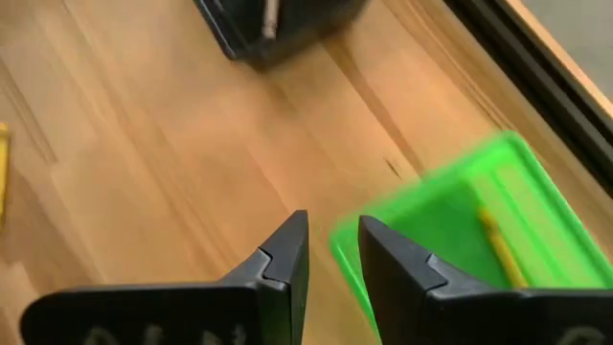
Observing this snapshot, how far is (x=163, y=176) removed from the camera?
0.22 m

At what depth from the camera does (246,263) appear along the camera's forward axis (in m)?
0.07

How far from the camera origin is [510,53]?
0.707ft

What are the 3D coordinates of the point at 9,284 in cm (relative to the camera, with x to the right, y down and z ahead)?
(-21.3, 7.8, 21.7)

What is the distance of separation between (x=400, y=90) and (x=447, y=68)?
0.04 meters

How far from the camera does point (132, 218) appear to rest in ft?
0.72

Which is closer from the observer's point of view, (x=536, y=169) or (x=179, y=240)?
(x=536, y=169)

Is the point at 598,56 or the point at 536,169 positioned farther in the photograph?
the point at 598,56

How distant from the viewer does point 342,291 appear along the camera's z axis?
0.21 meters

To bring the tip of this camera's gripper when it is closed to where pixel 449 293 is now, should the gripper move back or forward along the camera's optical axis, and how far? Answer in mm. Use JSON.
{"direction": "back", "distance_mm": 51}

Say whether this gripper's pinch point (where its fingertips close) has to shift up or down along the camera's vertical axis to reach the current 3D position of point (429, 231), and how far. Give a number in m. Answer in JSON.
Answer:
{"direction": "down", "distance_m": 0.020}

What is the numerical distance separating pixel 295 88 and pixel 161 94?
10.2 cm

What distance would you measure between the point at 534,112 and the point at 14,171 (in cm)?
38.1

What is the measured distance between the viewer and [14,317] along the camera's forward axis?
21.3 centimetres

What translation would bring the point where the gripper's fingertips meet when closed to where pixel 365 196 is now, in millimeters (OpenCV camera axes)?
(26, -2, 106)

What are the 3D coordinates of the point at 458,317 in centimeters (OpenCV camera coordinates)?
(2.3, 2.3, 5.0)

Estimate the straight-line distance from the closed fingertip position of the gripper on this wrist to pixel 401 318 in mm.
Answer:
42

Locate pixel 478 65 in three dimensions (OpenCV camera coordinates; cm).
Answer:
(12.0, -7.8, 22.4)

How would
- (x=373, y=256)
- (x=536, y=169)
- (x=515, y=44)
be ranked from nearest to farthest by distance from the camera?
(x=373, y=256) → (x=536, y=169) → (x=515, y=44)

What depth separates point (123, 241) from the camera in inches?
8.61

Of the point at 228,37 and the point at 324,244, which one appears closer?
the point at 228,37

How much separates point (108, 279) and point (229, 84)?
163 millimetres

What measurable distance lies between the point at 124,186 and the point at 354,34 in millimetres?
203

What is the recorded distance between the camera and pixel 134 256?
217mm

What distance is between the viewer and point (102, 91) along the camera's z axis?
237 millimetres

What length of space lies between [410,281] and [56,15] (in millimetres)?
328

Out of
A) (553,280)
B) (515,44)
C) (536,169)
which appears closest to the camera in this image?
(536,169)
